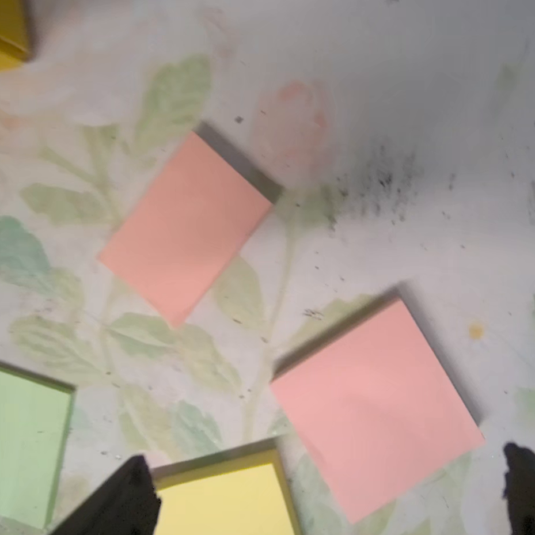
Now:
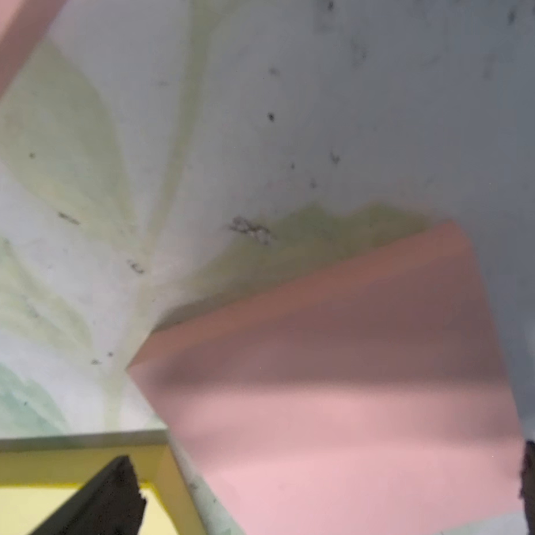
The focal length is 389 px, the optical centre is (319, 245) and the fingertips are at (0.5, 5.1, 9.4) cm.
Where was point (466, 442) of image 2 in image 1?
[432, 404]
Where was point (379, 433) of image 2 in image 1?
[383, 403]
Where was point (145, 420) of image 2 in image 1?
[264, 431]
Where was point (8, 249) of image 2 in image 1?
[210, 340]
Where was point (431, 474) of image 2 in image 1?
[416, 427]
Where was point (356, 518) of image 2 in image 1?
[383, 469]
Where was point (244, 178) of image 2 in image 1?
[308, 292]
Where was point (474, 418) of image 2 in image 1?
[433, 390]
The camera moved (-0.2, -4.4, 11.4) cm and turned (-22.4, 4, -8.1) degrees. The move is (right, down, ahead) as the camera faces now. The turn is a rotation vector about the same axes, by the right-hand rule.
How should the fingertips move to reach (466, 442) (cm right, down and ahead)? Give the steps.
Same point in image 1: (432, 404)
Lens distortion: small
Corrected for the turn = (432, 404) rotated by (22.4, -4, 8.1) degrees = (384, 254)
Shift in y = 254 - 442 = -188 px
Pixels from centre = 254 - 245 = 9 px
Depth = (focal length * move down - pixels from centre * move ahead) / shift = (389 * (-4.4) - 9 * 11.4) / (-188) = (-1711.6 - 102.6) / (-188) = -1814.2 / (-188) = 9.7 cm
Right of the camera: about 3.6 cm
Down from the camera: about 4.5 cm
Offset = (right, down, depth) - fingertips = (3.6, 4.5, 9.7) - (0.5, 5.1, 9.4) = (3.1, -0.6, 0.3) cm
If I closed now, would that point be between the fingertips? maybe
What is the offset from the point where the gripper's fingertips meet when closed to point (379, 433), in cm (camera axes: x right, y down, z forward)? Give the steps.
Same point in image 1: (383, 403)
Lens distortion: small
Corrected for the turn = (383, 403) rotated by (22.4, -4, 8.1) degrees = (341, 248)
Shift in y = 248 - 433 = -185 px
Pixels from centre = 248 - 245 = 3 px
Depth = (focal length * move down - pixels from centre * move ahead) / shift = (389 * (-4.4) - 3 * 11.4) / (-185) = (-1711.6 - 34.2) / (-185) = -1745.8 / (-185) = 9.4 cm
Right of the camera: about 1.4 cm
Down from the camera: about 4.2 cm
Offset = (right, down, depth) - fingertips = (1.4, 4.2, 9.4) - (0.5, 5.1, 9.4) = (0.9, -0.9, 0.0) cm
If I closed now, would that point be between the fingertips? yes
